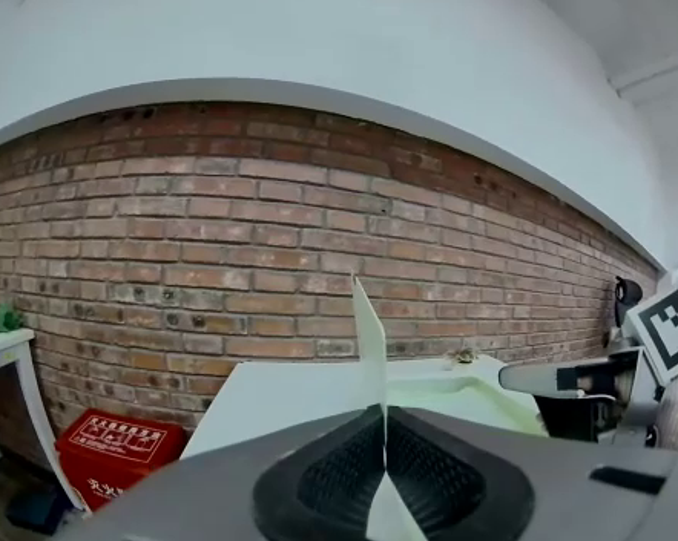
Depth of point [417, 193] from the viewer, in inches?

26.0

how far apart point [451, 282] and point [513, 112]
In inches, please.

24.9

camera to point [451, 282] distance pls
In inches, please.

26.6

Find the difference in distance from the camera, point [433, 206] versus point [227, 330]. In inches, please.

3.6

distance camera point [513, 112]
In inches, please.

22.3

